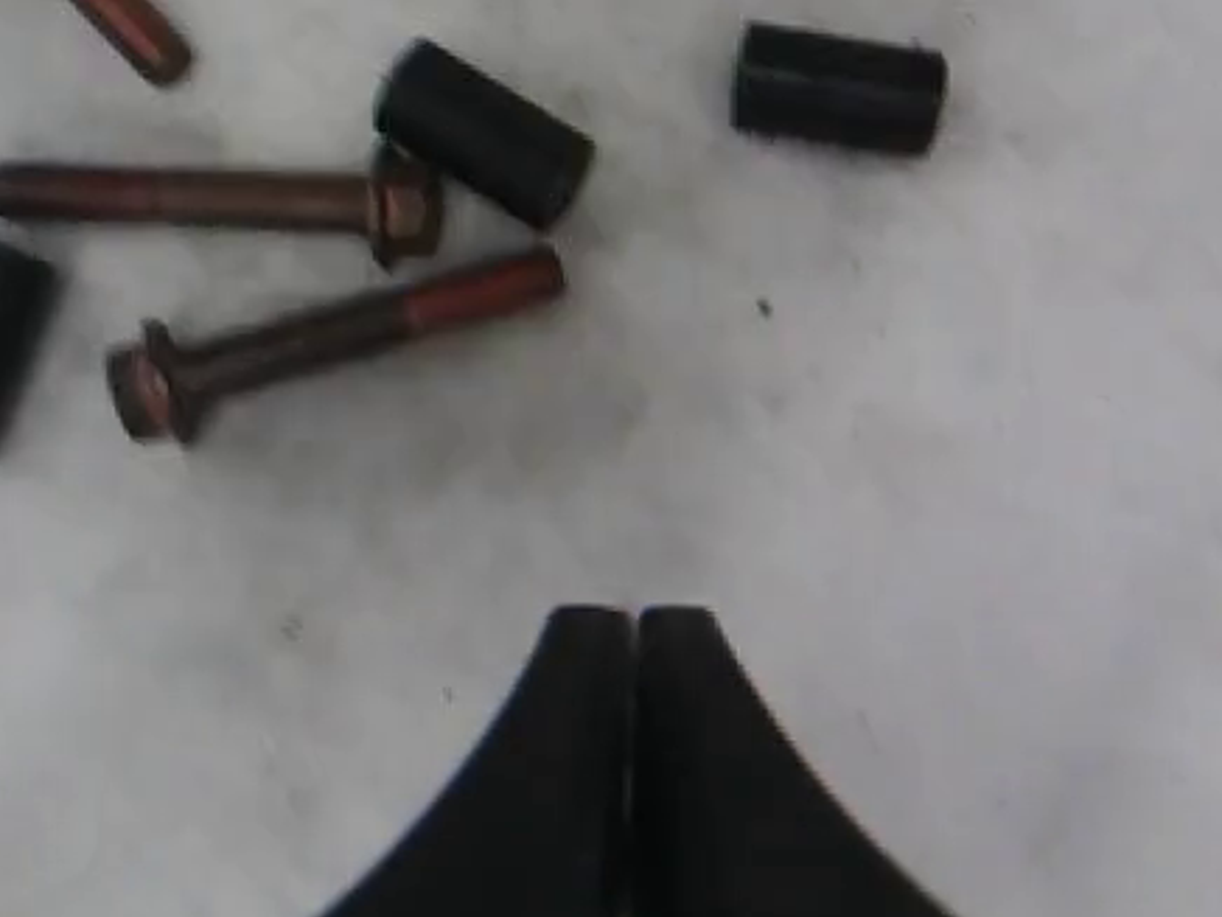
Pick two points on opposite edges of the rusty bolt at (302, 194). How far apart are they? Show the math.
Physical size ≈ 6.6 cm
Edges: (46, 162), (444, 213)
Size in pixels = sqrt((444 - 46)^2 + (213 - 162)^2) = 401 px
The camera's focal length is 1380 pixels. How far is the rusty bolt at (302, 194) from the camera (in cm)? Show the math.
Depth = focal length * physical size / size in pixels = 1380 * 6.6 / 401 = 22.7 cm
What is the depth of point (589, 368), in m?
0.234
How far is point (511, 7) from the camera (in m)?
0.246
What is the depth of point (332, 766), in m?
0.222
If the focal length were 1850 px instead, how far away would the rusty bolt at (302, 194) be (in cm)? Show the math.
Depth = focal length * physical size / size in pixels = 1850 * 6.6 / 401 = 30.4 cm
